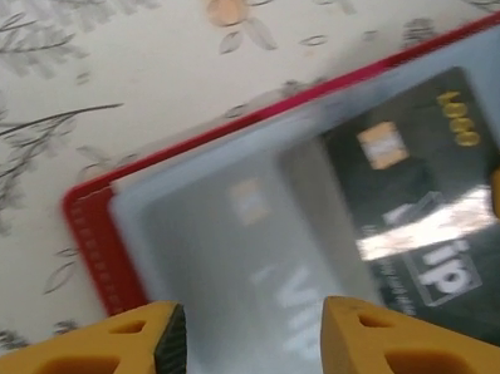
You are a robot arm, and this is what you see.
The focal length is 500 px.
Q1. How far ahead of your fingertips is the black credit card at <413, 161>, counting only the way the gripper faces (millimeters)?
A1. That'd be 47 mm.

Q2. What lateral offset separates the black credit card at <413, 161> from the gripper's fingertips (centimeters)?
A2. Roughly 4.3 cm to the right.

